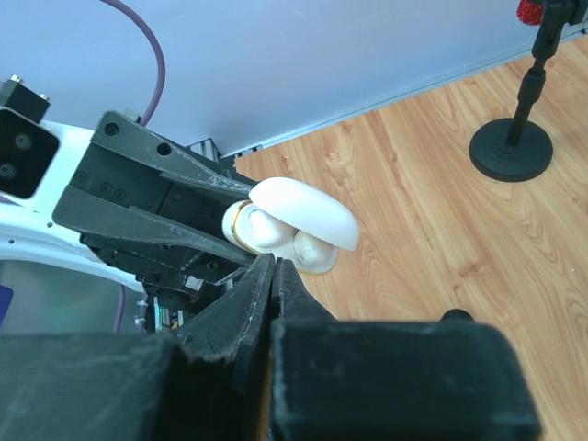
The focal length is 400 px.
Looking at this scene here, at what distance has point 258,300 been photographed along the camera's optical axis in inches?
3.80

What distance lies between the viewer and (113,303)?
2.051ft

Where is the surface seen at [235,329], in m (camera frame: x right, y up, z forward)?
(-0.012, -0.022, 0.080)

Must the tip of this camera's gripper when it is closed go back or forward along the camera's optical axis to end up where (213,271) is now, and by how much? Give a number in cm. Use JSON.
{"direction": "forward", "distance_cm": 8.8}

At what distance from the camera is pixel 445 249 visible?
53.9cm

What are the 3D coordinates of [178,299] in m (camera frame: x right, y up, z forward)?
(-0.139, -0.095, 0.475)

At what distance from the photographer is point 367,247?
22.36 inches

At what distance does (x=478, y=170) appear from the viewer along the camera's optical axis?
583 mm

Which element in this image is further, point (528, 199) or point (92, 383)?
point (528, 199)

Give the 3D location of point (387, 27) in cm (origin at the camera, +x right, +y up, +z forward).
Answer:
(14.9, 31.0, 62.7)

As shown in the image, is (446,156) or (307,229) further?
(446,156)

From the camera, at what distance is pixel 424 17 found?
62.7 cm

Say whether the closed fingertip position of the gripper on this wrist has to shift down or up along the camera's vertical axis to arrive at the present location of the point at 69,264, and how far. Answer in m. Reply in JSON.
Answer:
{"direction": "down", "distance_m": 0.033}

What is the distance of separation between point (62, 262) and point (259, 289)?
42.9 centimetres

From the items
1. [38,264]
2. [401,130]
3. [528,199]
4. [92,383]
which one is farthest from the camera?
[38,264]

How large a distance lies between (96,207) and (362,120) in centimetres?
54.7

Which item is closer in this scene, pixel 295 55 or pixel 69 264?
pixel 69 264

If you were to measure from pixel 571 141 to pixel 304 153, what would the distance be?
40.0 centimetres

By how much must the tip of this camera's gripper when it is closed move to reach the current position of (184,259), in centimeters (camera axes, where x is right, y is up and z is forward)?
(-5.7, -0.6, 8.1)

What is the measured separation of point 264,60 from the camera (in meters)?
0.630

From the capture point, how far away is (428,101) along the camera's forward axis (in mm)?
666

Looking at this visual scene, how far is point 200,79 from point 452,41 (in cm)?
43.4

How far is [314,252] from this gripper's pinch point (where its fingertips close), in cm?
2.4

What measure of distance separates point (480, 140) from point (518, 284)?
22.1 centimetres

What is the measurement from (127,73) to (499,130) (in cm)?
56.8

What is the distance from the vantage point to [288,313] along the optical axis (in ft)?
0.288

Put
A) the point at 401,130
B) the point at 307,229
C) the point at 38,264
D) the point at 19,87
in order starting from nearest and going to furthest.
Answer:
the point at 307,229 → the point at 19,87 → the point at 401,130 → the point at 38,264
